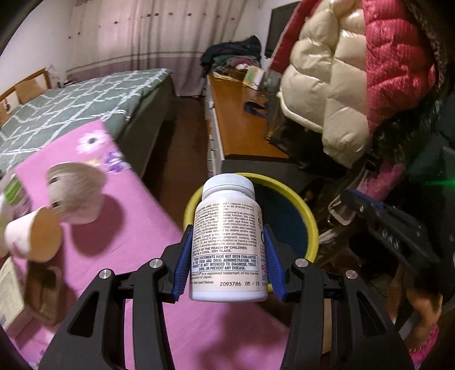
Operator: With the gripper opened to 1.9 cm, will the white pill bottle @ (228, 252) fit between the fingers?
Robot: No.
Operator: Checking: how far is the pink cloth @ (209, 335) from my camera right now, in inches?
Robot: Approx. 4.8 in.
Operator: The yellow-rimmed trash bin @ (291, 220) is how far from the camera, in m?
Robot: Approx. 0.343 m.
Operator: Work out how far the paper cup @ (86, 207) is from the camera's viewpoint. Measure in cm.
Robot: Approx. 14.5 cm.
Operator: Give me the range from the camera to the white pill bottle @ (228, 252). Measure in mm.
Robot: Approx. 83 mm.
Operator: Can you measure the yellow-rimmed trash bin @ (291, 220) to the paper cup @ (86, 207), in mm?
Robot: Approx. 354 mm.
